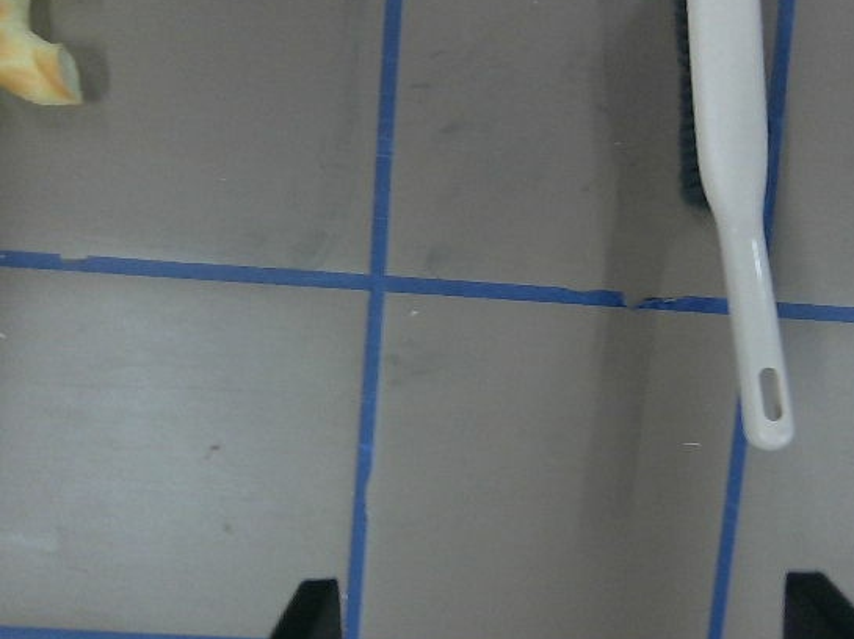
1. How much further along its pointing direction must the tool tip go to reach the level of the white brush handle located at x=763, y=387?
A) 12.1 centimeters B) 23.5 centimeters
B
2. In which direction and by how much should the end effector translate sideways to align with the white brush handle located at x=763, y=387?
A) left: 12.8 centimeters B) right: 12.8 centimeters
B
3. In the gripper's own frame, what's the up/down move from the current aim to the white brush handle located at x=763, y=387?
up: 0.5 centimeters
